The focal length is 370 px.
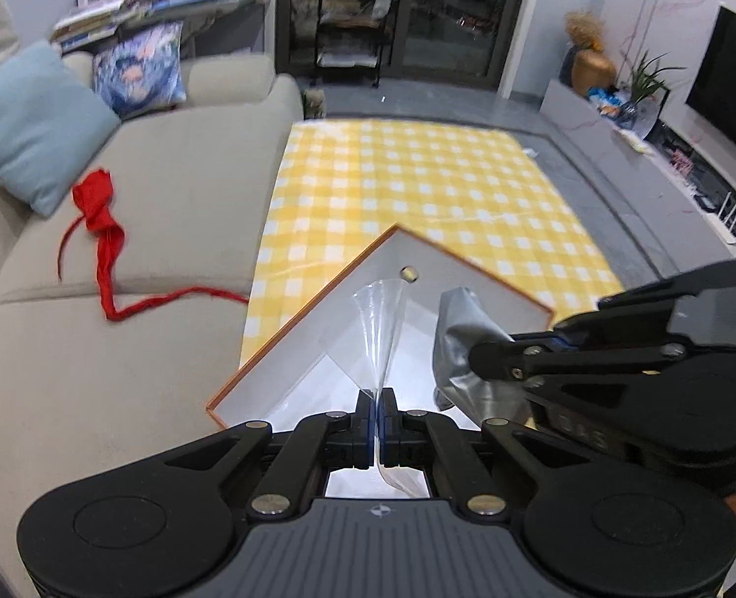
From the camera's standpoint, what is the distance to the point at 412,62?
222.0 cm

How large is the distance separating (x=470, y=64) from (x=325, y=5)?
3.865ft

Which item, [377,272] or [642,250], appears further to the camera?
[642,250]

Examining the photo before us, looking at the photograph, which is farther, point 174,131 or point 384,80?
point 384,80

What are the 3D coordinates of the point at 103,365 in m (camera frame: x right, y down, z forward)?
(-0.339, 0.082, 0.375)

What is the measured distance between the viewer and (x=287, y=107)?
96.5 cm

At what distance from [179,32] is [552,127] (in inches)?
87.14

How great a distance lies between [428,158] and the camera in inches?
28.84

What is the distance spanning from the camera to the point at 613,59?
1.561 meters

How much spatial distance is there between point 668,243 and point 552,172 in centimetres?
69.4

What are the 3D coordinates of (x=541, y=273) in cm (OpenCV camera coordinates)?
(28.0, -4.2, 54.9)

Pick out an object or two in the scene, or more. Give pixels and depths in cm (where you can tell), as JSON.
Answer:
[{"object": "beige sofa", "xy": [180, 177], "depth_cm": 61.8}, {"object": "red cloth", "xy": [102, 217], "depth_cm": 49.1}, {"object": "yellow checked tablecloth", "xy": [427, 177], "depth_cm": 68.1}, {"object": "clear plastic bag", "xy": [378, 320]}, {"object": "open white box", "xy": [308, 345], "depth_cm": 37.1}, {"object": "light blue cushion", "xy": [34, 124]}]

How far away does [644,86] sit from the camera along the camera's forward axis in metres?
1.331

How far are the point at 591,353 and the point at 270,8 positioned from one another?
2.430 m

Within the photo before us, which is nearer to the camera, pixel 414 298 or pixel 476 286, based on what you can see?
pixel 476 286

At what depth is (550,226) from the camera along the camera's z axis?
63.3 centimetres

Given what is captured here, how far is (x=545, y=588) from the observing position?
0.112 feet

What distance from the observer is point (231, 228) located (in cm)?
55.1
